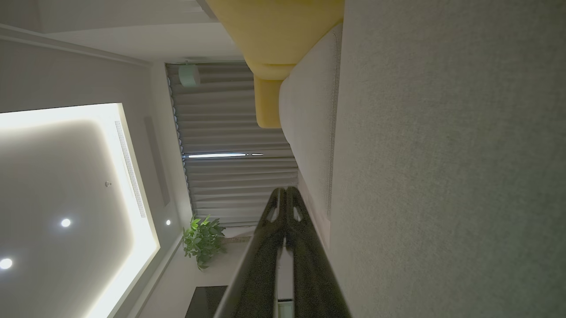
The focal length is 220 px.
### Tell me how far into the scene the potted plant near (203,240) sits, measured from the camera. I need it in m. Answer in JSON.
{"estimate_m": 3.336}

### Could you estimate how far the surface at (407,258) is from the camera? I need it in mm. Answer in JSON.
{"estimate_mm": 181}

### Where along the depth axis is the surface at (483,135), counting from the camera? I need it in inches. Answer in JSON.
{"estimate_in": 4.5}

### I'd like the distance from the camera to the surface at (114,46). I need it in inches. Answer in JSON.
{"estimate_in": 81.3}

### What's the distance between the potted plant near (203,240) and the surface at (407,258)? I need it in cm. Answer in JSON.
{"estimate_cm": 354.5}

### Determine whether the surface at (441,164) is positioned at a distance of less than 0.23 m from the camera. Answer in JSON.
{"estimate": true}

